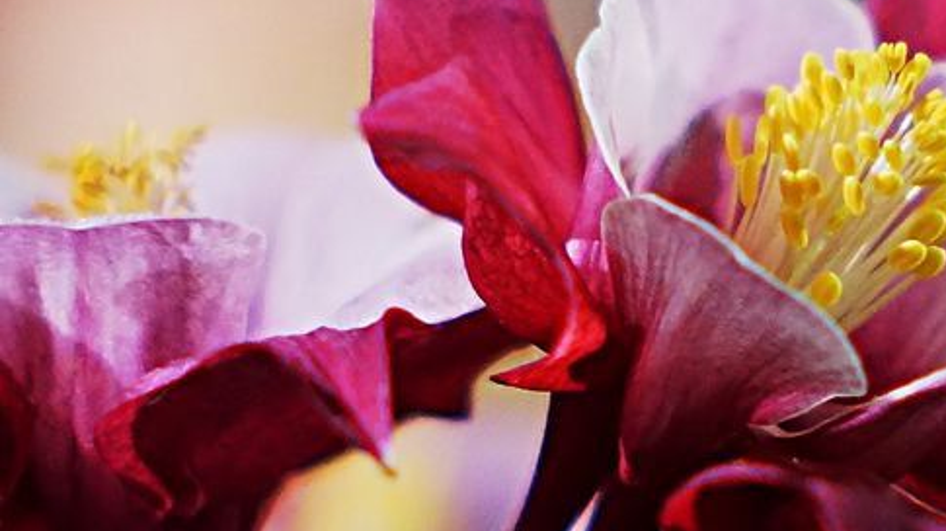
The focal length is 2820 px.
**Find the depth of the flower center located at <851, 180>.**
233 mm

